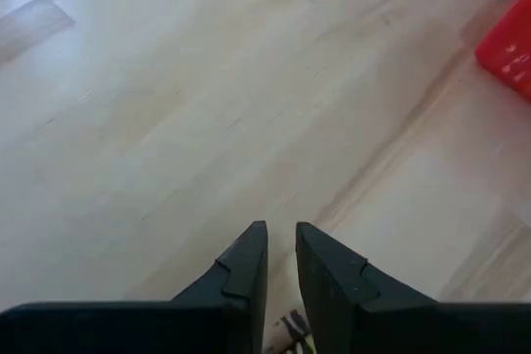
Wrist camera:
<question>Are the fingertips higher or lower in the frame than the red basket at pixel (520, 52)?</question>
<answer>lower</answer>
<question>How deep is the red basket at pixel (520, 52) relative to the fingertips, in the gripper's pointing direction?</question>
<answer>approximately 5.6 cm</answer>
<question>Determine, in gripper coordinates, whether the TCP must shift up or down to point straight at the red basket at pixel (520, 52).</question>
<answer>up</answer>
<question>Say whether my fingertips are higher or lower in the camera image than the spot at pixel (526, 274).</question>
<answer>higher</answer>
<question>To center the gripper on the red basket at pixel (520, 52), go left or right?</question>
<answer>right</answer>
